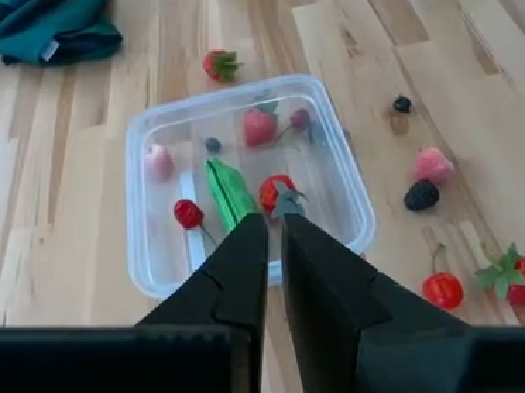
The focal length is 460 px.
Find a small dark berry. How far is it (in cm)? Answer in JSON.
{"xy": [422, 196], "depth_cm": 36.7}
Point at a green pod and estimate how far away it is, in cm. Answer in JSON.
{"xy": [233, 200], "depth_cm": 39.0}
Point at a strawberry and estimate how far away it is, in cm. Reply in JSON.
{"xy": [513, 278], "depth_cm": 31.4}
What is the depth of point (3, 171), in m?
0.487
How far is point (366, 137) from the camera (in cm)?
43.3
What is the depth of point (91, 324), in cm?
36.6
